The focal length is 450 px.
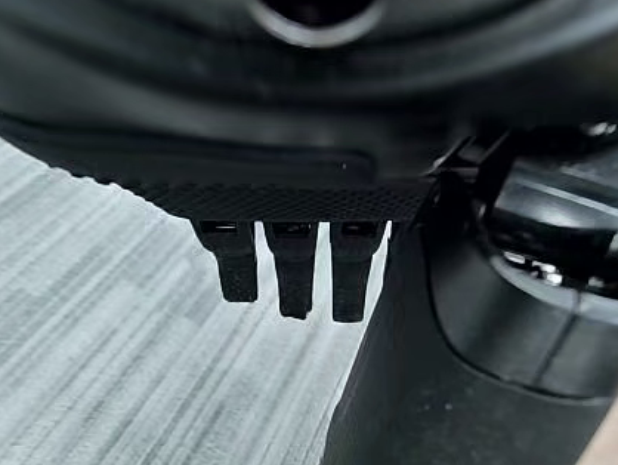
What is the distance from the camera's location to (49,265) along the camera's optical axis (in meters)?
0.650

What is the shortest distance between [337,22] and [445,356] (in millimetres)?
41

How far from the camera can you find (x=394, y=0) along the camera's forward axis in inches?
1.86

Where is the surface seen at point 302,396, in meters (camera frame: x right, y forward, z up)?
(-0.011, 0.677, -0.257)

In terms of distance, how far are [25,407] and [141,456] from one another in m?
0.147

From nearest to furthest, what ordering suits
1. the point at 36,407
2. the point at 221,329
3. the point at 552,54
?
the point at 552,54 < the point at 36,407 < the point at 221,329

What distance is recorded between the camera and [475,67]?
0.049m

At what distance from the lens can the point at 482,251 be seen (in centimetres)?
5.5

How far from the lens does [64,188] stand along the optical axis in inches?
28.76

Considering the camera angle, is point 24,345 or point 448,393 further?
point 24,345

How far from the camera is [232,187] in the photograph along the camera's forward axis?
8.0cm

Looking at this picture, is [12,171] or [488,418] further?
[12,171]

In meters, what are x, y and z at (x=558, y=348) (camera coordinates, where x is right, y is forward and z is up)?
(0.030, 0.052, -0.014)

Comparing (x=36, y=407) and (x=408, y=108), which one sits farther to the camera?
(x=36, y=407)

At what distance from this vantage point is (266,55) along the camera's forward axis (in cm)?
5.1

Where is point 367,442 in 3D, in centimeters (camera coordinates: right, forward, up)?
(0.9, 6.6, -3.2)

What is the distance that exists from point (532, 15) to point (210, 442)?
64.2 centimetres

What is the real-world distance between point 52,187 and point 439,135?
785 mm

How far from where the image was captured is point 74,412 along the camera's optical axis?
549 millimetres

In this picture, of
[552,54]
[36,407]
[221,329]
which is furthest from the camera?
[221,329]

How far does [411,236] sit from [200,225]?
0.073 meters

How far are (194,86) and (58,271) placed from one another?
27.12 inches

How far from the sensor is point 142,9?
0.050m
